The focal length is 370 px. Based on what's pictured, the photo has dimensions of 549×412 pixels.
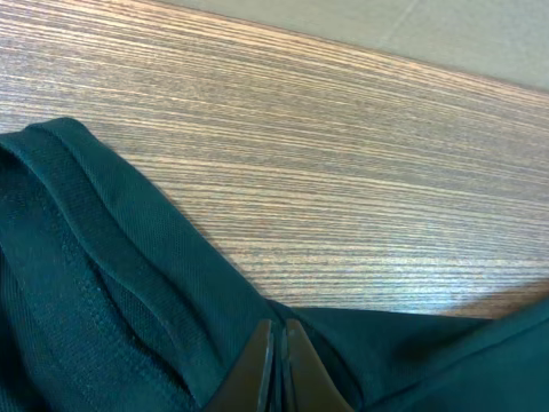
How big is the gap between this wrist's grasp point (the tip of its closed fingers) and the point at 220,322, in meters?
0.044

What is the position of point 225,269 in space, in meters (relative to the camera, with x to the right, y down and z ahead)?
(-0.019, 0.025, 0.146)

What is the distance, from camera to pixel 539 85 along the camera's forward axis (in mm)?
279

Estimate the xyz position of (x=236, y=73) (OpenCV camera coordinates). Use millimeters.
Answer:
(-20, -71, 199)

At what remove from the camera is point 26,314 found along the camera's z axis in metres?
0.127

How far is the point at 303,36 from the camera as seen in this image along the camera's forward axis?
0.224 metres

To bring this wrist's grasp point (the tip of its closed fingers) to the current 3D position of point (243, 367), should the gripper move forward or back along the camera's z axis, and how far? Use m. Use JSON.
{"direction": "back", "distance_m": 0.027}

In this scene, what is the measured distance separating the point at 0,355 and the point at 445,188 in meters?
0.217

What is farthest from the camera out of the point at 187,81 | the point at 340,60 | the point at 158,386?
the point at 340,60

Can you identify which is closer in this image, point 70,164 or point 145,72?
point 70,164

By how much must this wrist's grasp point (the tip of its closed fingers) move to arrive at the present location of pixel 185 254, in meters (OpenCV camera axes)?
(-0.035, -0.015, 0.047)

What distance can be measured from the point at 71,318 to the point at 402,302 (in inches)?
5.52

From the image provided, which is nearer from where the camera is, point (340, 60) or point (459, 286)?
point (459, 286)

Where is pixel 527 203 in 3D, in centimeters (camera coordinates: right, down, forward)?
(16.0, -0.2, 23.0)

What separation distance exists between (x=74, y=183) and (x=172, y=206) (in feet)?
0.119

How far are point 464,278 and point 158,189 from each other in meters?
0.161

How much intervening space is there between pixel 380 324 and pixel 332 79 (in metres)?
0.139

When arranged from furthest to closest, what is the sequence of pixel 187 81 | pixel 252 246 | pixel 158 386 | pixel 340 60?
pixel 340 60 → pixel 187 81 → pixel 252 246 → pixel 158 386

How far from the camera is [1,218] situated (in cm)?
13.4

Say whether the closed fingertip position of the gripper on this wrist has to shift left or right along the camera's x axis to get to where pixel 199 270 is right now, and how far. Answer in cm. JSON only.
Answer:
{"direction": "left", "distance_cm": 2.9}

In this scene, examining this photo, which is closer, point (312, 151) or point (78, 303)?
point (78, 303)

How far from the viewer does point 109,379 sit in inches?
4.81

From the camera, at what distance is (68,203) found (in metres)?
0.135

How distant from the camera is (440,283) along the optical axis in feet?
0.616

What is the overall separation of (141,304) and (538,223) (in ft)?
0.762

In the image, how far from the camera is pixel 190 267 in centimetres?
14.0

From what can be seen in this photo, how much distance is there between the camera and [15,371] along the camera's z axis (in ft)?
0.391
